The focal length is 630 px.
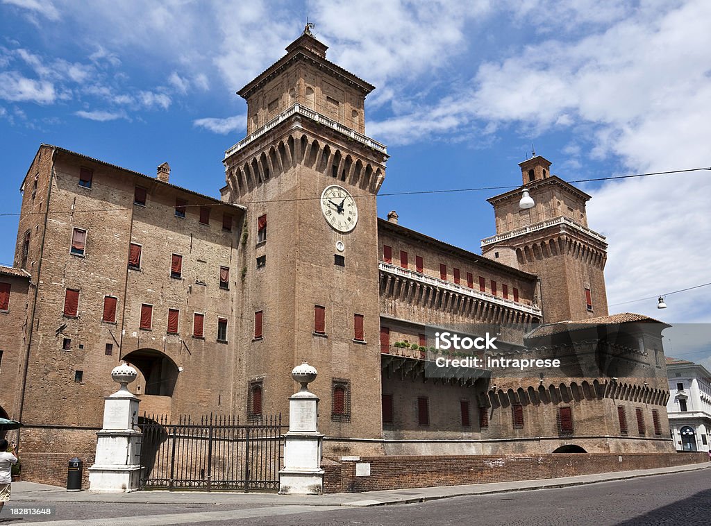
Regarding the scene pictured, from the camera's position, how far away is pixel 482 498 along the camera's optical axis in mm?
20281

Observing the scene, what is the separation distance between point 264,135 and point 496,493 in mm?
25795

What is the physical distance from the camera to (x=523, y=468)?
29031 millimetres

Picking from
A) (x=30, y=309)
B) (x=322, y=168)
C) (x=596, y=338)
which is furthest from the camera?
(x=596, y=338)

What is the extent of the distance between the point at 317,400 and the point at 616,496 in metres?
10.1

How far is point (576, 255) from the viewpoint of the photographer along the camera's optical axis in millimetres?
56781

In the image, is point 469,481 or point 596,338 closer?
point 469,481

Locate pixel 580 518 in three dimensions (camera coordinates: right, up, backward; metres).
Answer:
(4.88, -5.55, -13.79)

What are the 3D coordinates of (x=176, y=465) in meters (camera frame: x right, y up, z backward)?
(-9.38, -10.58, -33.16)

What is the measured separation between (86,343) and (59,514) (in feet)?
59.1

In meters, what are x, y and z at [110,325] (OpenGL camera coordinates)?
(-12.52, -3.21, -32.38)

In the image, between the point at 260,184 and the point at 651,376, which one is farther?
the point at 651,376

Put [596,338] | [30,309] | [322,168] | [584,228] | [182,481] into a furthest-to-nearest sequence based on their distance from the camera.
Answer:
[584,228]
[596,338]
[322,168]
[30,309]
[182,481]

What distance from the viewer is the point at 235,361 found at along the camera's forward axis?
3741cm

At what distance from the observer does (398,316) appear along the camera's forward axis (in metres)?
42.6

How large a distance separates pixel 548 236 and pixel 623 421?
55.0 feet

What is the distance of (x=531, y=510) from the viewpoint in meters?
15.8

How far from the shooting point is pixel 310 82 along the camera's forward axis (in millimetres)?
39875

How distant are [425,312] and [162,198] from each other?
63.7ft

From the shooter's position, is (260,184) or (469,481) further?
(260,184)

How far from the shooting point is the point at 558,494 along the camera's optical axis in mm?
21719

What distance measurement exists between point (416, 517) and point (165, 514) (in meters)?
5.89

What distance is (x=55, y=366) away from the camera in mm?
29953
